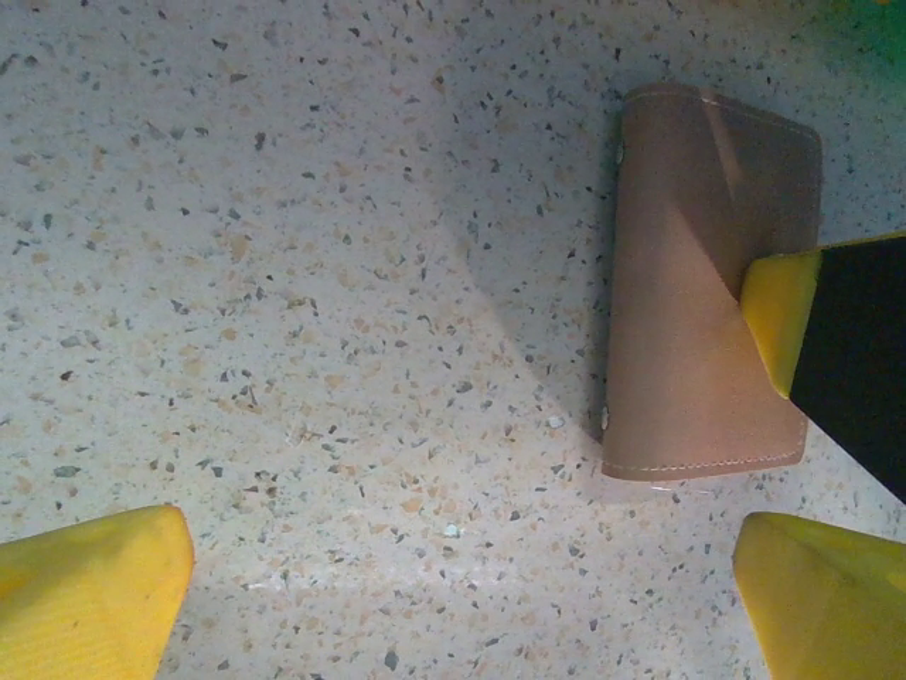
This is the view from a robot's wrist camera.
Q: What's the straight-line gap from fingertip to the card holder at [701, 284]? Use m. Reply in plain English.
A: Distance from the fingertips to the card holder at [701, 284]: 0.103 m.
